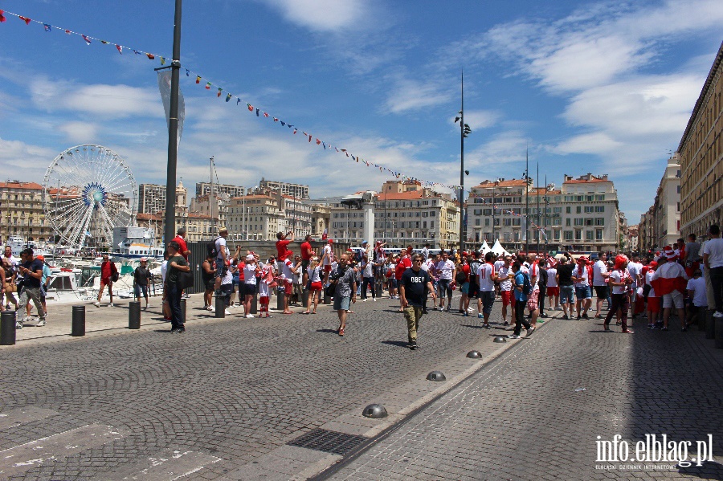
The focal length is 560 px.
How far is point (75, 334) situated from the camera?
37.0 ft

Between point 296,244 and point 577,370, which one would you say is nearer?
point 577,370

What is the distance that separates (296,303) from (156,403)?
1263cm

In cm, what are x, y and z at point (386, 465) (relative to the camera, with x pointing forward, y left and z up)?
(480, -21, -194)

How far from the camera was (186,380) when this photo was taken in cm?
767

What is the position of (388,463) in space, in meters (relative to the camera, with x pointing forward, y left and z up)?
(4.84, -0.23, -1.94)

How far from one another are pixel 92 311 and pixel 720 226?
32.0 meters

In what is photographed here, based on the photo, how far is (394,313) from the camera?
16.7 meters

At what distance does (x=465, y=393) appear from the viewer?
732 centimetres

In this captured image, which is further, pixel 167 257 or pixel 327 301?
pixel 327 301

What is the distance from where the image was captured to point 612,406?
6.59 metres

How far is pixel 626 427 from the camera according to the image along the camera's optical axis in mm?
5809

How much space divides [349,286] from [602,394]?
6.22 meters

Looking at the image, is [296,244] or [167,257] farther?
[296,244]

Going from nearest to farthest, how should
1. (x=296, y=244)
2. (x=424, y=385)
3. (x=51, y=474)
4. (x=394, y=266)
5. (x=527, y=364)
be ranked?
1. (x=51, y=474)
2. (x=424, y=385)
3. (x=527, y=364)
4. (x=394, y=266)
5. (x=296, y=244)

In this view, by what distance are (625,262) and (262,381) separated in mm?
10331

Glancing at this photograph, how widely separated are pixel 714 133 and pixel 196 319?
34571 millimetres

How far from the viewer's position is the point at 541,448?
17.0 feet

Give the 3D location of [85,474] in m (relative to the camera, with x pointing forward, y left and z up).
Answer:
(4.41, 2.19, -1.86)

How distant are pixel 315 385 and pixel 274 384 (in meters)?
0.55

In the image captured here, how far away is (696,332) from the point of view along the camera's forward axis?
13258 millimetres

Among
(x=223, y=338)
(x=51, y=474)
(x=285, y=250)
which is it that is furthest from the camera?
(x=285, y=250)

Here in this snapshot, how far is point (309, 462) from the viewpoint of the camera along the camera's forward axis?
480 cm
